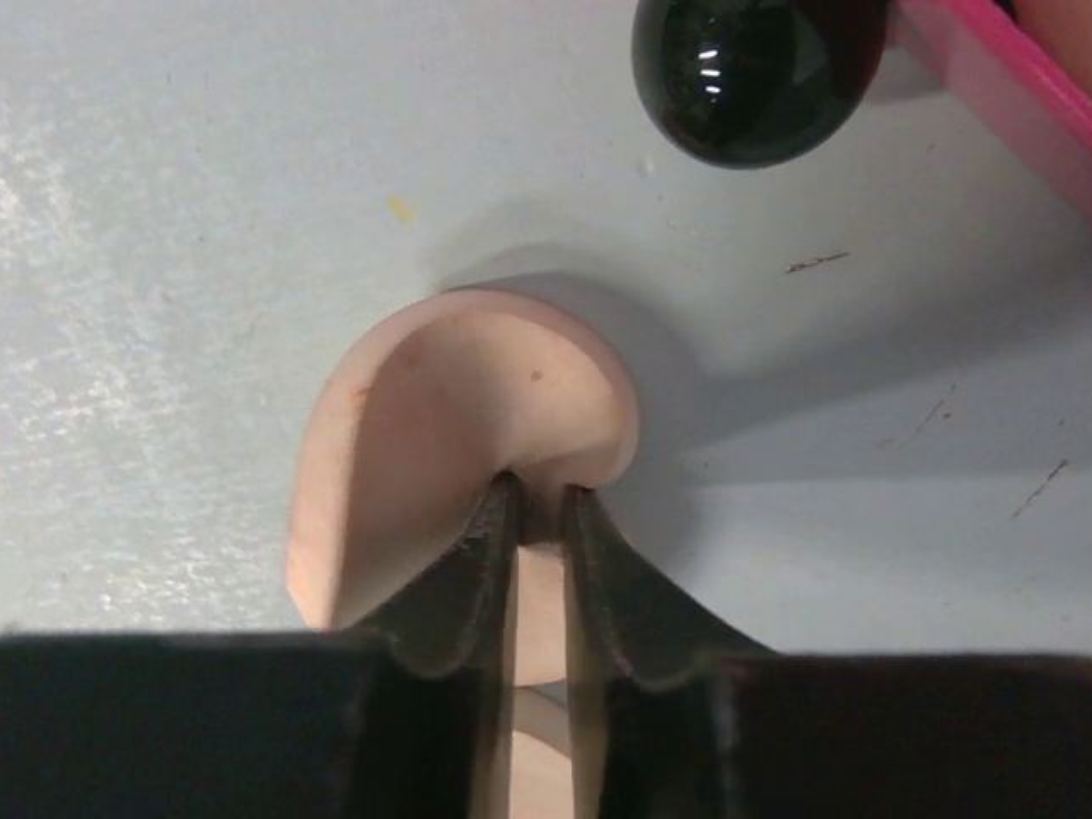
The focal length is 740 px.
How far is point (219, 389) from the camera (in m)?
0.15
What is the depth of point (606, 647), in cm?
7.0
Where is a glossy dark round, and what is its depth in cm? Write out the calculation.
Location: (753, 67)
Opposite edges: (637, 83), (869, 83)
Span in the image = 869 - 637 = 232 px
Physical span ~ 2.8 cm
Depth = focal length * physical span / span in the image = 740 * 2.8 / 232 = 8.9 cm
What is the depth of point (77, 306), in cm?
14.8
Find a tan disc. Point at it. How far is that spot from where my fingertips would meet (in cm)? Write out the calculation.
Where the fingertips would meet: at (542, 493), depth ~ 14.9 cm
Tan disc: at (482, 388), depth ~ 13.5 cm
Ahead = object depth - fingertip depth = 13.5 - 14.9 = -1.4 cm
Right of the fingertips ~ -1.1 cm
Down from the fingertips ~ -2.1 cm
Total distance = sqrt(ahead**2 + right**2 + down**2) = sqrt((-1.4)**2 + (-1.1)**2 + (-2.1)**2) = 2.8 cm
